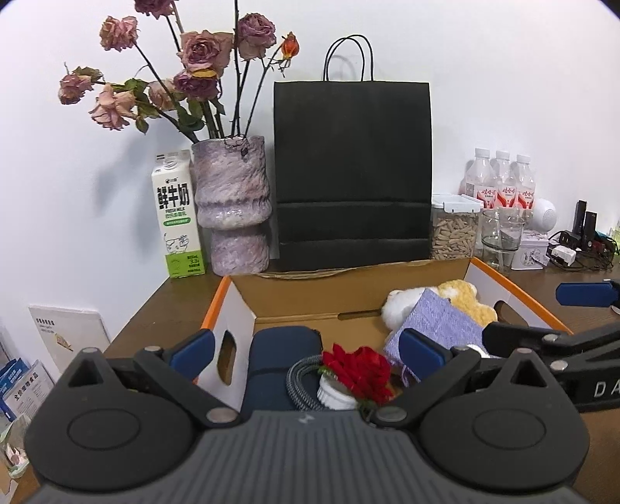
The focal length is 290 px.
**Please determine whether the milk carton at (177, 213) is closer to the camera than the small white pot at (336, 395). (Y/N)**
N.

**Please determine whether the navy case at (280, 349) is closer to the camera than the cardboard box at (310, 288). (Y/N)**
Y.

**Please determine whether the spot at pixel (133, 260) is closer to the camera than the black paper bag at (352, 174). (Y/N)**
N.

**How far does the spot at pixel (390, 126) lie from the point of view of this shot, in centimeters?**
40.7

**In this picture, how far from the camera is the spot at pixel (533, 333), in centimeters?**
10.5

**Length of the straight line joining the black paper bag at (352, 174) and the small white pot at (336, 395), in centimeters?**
34.3

